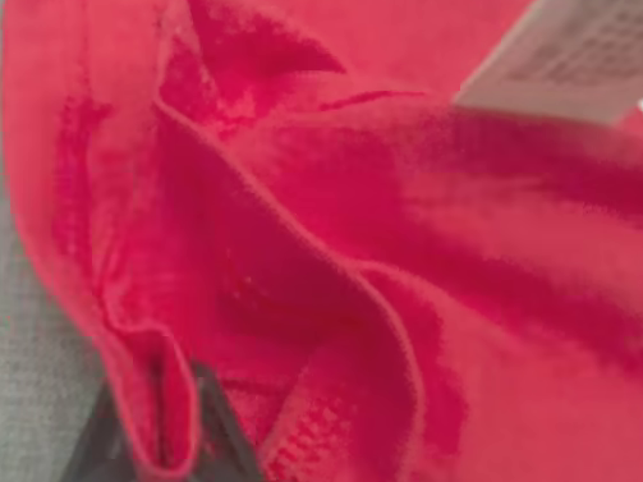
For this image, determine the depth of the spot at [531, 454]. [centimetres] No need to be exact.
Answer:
around 11 cm
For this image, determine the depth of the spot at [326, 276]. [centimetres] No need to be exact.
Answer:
around 10 cm
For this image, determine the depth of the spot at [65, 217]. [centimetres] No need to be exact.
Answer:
around 10 cm
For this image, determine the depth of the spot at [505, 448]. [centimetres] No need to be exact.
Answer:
around 10 cm
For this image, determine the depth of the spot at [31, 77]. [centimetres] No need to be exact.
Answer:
around 11 cm
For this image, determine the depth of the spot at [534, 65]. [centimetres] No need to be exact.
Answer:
around 12 cm
